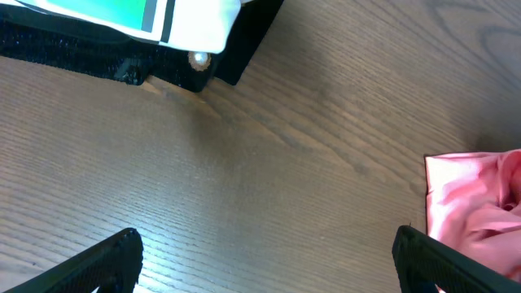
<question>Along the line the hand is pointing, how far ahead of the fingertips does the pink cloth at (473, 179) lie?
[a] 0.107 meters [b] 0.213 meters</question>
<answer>[b]</answer>
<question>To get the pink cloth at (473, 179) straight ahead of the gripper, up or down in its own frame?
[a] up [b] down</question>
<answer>[b]</answer>
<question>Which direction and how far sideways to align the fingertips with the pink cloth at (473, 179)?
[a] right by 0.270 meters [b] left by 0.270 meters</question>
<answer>[a]</answer>
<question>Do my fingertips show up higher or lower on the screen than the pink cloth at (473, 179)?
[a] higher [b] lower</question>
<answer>[b]</answer>
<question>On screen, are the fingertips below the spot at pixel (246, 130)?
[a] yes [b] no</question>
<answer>[a]</answer>
